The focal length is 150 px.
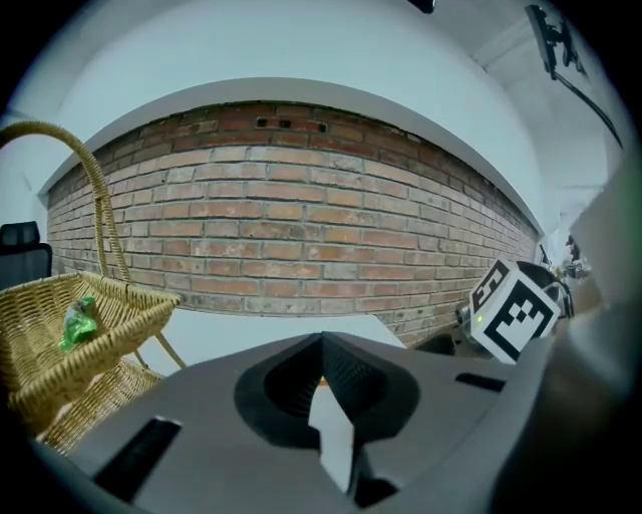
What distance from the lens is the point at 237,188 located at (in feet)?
1.292

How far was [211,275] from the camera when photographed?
0.415m

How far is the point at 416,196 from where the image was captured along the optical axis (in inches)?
19.32

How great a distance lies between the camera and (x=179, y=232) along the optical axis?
0.378 metres

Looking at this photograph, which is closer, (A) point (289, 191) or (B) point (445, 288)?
(A) point (289, 191)

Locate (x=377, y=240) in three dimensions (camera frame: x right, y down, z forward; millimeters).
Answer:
(192, -60, 487)

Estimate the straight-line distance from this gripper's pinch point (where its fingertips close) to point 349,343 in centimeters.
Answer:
2.6

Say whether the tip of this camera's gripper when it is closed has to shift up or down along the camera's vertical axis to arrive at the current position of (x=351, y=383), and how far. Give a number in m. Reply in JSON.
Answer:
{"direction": "down", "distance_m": 0.017}

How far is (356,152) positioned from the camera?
43.3 cm

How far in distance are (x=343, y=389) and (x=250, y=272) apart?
1.396ft

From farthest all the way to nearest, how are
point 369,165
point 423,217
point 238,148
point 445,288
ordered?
point 445,288, point 423,217, point 369,165, point 238,148

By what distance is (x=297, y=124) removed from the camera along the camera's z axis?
389mm

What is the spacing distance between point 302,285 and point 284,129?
502mm

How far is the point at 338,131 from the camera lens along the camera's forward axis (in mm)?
412

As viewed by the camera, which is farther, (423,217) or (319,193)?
(423,217)

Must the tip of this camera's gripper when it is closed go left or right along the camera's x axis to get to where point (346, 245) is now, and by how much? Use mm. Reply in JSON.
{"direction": "right", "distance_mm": 75}

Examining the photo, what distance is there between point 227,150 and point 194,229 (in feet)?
0.877

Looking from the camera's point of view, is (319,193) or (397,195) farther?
(397,195)

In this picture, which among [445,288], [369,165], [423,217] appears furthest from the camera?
[445,288]

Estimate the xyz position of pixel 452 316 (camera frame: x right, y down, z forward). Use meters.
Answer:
(0.709, 0.312, 0.628)

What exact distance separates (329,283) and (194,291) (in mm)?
451

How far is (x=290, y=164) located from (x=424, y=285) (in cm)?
67.2

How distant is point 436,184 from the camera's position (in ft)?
1.638

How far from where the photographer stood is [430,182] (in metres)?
0.493

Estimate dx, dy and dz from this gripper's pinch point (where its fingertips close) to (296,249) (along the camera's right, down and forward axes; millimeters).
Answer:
(-79, -80, 338)

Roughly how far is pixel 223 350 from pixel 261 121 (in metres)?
0.656

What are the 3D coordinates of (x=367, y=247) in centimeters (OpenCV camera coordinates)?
(15.6, -3.6, 48.6)
